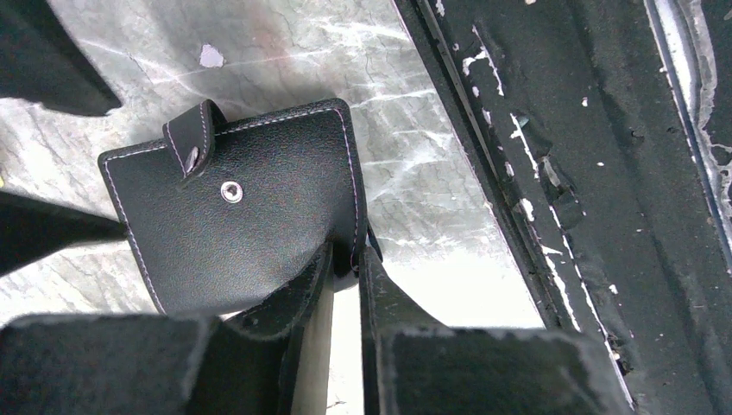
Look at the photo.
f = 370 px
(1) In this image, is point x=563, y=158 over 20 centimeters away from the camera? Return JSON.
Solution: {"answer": false}
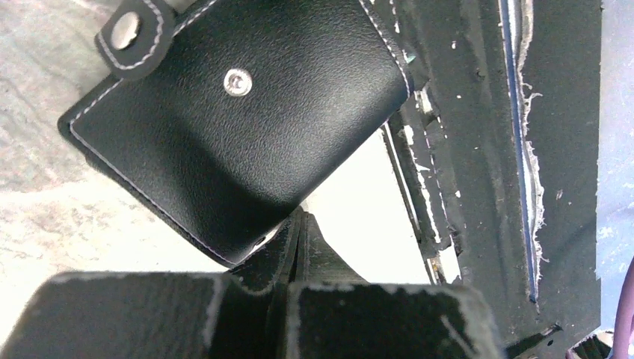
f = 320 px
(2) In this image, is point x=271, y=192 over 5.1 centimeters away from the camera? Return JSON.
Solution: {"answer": true}
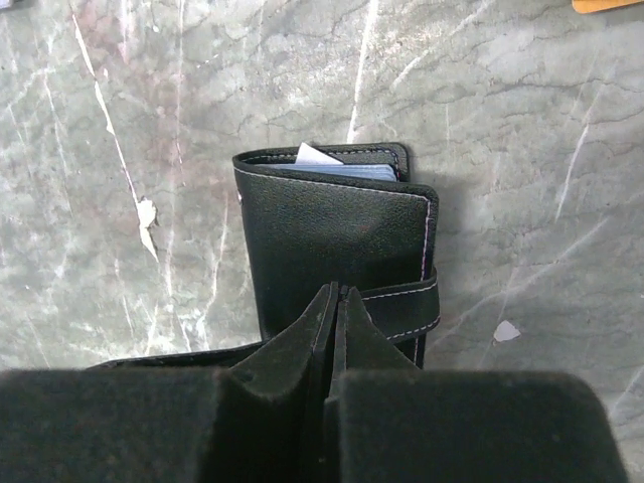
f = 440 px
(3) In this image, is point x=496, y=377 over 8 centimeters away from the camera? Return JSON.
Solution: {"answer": false}
